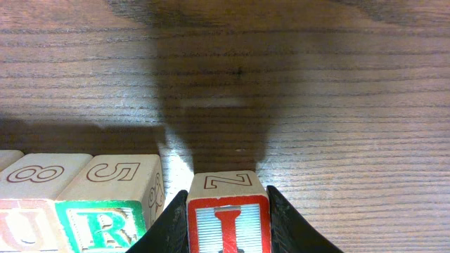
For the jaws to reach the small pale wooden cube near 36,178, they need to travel 70 mm to the left, 17 mm up and 3 mm back.
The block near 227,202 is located 16 mm from the end effector's fingertips.
